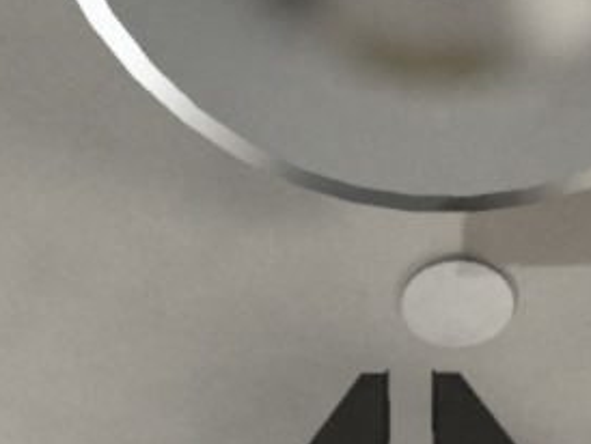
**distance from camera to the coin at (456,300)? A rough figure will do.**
~16 cm

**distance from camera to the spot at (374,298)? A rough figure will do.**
~16 cm

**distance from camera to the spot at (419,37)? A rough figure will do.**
~12 cm

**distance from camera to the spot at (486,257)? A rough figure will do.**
~15 cm

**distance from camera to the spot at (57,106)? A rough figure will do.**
~15 cm

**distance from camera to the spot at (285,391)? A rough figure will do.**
~18 cm

